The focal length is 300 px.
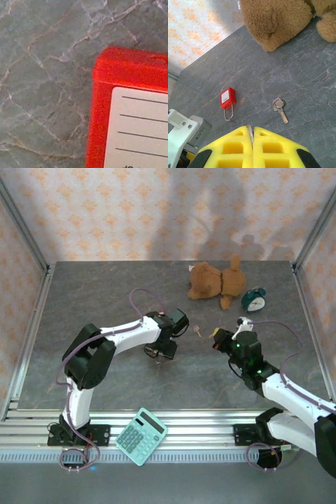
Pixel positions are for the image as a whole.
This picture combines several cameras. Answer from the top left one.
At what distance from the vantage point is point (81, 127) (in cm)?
10.4

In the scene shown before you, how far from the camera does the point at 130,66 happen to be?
7.5 cm

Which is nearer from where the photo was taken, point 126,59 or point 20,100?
point 126,59

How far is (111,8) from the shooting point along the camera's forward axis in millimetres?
91

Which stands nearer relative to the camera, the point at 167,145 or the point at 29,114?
the point at 167,145

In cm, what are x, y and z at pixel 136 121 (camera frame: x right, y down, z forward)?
(1.4, 1.0, 7.7)

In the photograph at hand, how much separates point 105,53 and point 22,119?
43mm

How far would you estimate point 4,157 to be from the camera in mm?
115

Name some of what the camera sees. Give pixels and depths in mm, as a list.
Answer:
- red plastic padlock [162,134]: 76 mm

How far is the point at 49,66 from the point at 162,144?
4.5 cm

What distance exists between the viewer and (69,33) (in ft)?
0.314

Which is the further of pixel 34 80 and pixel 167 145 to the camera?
pixel 34 80

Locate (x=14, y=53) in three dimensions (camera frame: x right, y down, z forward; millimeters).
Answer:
(-22, -10, 102)

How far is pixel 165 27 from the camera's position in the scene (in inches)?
3.47

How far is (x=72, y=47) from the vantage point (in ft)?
0.318

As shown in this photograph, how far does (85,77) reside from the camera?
9.9 centimetres

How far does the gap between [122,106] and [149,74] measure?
0.036ft
